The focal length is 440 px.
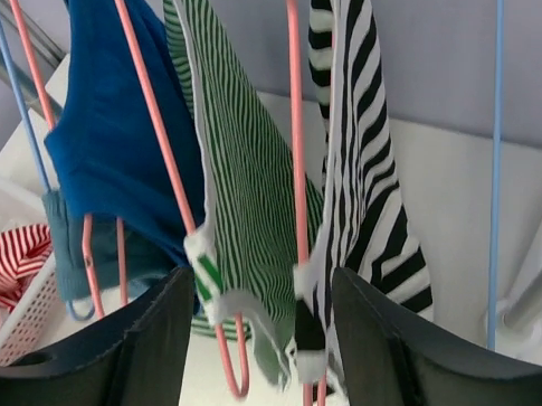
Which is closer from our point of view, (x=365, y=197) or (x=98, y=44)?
(x=98, y=44)

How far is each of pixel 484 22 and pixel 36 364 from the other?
479 mm

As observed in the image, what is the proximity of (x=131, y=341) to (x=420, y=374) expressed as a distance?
5.3 centimetres

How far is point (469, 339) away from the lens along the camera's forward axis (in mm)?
481

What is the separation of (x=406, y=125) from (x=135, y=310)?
22.78 inches

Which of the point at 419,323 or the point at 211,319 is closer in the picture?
the point at 419,323

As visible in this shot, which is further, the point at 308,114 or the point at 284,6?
the point at 308,114

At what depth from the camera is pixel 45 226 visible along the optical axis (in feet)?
2.067

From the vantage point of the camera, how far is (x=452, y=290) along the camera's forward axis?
1.667 feet

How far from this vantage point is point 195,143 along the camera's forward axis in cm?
48.7

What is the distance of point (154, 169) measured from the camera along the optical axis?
0.351 meters

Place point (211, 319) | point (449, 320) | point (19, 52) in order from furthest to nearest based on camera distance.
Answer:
1. point (19, 52)
2. point (449, 320)
3. point (211, 319)

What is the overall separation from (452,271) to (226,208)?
0.364 m

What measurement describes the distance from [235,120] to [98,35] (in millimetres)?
117

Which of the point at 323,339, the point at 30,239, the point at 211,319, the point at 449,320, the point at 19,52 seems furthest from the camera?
the point at 19,52

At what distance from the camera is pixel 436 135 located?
0.599 metres

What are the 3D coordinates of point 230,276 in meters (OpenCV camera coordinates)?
(-0.022, 0.040, 0.235)

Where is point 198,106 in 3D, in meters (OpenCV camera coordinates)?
(-0.045, -0.059, 0.272)

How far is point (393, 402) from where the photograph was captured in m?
0.078

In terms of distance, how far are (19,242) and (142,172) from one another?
1.244 feet

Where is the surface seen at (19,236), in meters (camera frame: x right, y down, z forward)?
(-0.356, 0.048, 0.610)

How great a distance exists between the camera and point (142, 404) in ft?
0.286

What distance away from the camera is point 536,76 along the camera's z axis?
462 mm
